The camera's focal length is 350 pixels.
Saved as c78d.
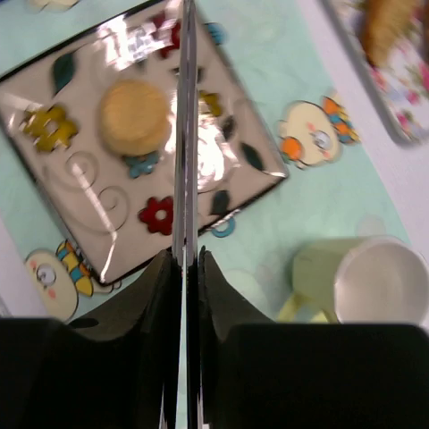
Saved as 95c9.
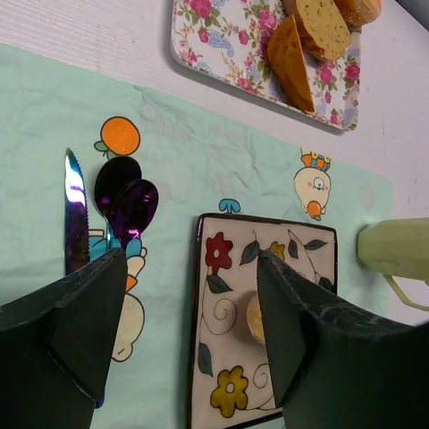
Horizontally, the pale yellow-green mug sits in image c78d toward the right.
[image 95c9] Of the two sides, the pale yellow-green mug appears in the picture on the right.
